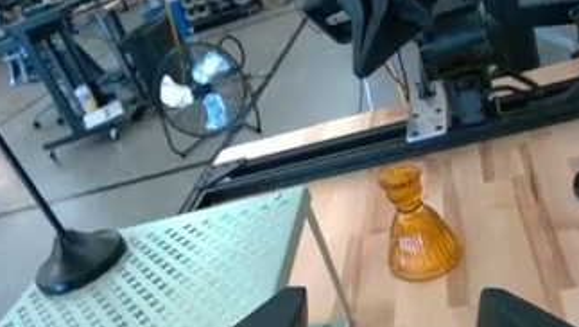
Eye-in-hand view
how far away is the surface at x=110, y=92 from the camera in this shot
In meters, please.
4.593
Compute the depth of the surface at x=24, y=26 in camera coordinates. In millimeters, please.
3989
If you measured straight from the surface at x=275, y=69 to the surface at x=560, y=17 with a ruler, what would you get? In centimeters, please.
348.6
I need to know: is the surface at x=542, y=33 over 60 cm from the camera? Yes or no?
yes
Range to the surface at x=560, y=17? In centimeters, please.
88.0
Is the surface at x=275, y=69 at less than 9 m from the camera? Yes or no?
yes
